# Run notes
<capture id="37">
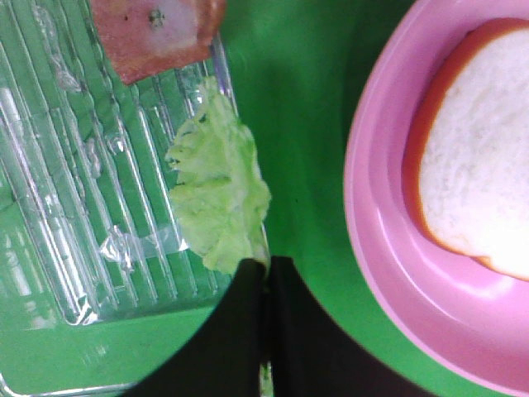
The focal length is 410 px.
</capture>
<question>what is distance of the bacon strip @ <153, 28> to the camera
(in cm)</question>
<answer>It's roughly 17.3 cm from the lens.</answer>
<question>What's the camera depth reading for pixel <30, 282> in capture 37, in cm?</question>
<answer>Roughly 21.9 cm from the viewpoint.</answer>
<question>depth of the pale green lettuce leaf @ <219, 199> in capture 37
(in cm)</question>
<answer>The pale green lettuce leaf @ <219, 199> in capture 37 sits about 18.4 cm away.</answer>
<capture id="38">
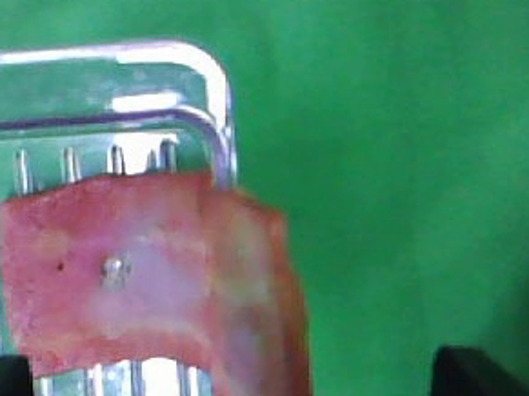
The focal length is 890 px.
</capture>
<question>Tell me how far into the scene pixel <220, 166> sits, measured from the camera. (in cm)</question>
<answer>15.4 cm from the camera.</answer>
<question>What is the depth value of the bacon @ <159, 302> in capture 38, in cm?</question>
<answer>About 20.3 cm from the camera.</answer>
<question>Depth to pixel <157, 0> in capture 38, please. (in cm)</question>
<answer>It's roughly 19.5 cm from the lens.</answer>
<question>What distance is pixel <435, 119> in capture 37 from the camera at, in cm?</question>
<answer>Around 15.8 cm.</answer>
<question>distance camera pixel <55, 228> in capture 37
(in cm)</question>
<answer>Looks like 20.8 cm.</answer>
